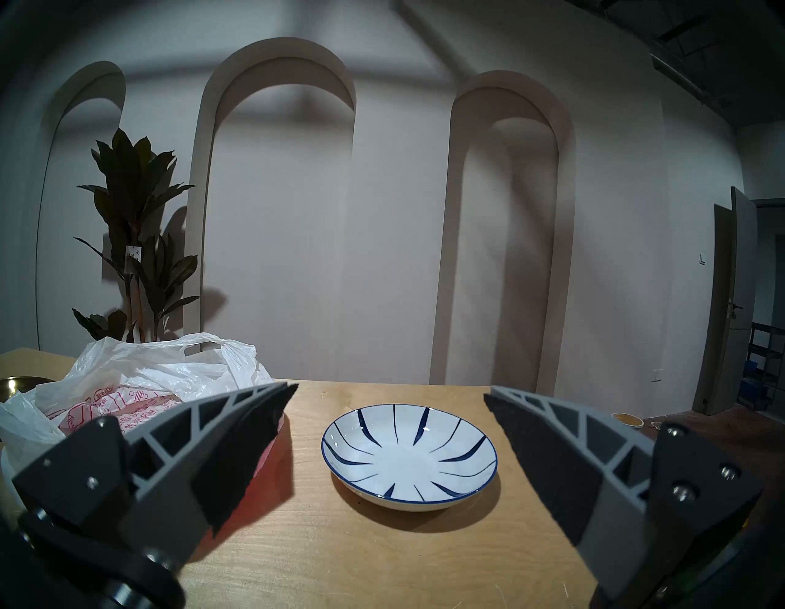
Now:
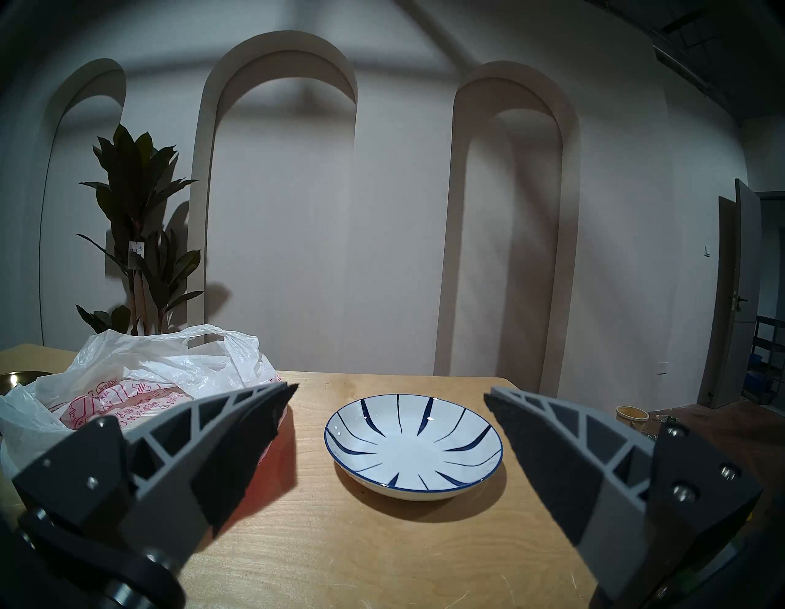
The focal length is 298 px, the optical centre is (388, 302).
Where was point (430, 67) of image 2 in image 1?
[428, 76]
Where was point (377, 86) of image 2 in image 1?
[376, 94]
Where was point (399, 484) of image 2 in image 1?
[395, 495]
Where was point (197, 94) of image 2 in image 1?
[196, 99]
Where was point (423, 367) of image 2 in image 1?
[419, 376]
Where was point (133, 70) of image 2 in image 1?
[132, 73]
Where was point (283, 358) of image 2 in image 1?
[280, 366]
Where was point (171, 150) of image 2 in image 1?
[169, 155]
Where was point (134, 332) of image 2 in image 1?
[130, 336]
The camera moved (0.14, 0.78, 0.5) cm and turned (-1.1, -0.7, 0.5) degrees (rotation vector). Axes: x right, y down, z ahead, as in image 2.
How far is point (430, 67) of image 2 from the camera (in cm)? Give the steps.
Match in image 1: (428, 76)
Lens distortion: too large to triangulate
Depth: about 144.7 cm
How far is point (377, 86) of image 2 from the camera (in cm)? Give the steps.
Match in image 1: (376, 94)
Lens distortion: too large to triangulate
Depth: about 143.8 cm
